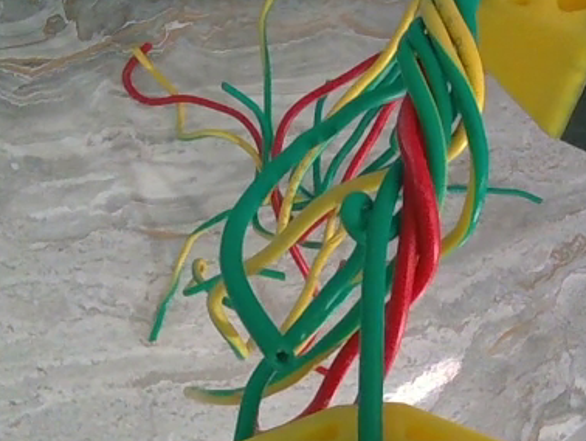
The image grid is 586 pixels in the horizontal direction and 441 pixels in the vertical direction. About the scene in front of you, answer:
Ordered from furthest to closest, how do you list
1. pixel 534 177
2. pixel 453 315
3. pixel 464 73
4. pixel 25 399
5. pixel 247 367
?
1. pixel 534 177
2. pixel 453 315
3. pixel 247 367
4. pixel 25 399
5. pixel 464 73

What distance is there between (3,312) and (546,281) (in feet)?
0.818

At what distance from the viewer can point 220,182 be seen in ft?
0.850

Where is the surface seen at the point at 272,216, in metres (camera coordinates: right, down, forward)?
(-0.008, -0.002, 0.263)

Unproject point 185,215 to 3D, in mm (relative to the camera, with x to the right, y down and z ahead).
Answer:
(-43, -2, 253)

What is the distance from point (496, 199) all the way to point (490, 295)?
0.049 metres

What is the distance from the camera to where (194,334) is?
0.821ft

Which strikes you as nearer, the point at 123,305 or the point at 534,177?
the point at 123,305

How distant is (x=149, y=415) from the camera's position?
0.242m

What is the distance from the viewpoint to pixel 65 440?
23.2 centimetres

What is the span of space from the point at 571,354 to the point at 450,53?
275mm

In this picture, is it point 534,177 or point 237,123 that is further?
point 534,177

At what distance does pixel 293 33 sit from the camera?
275 millimetres

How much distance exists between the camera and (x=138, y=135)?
250 millimetres

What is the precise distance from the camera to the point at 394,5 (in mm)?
294

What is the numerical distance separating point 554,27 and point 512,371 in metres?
0.208

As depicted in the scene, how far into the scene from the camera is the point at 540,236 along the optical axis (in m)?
0.310
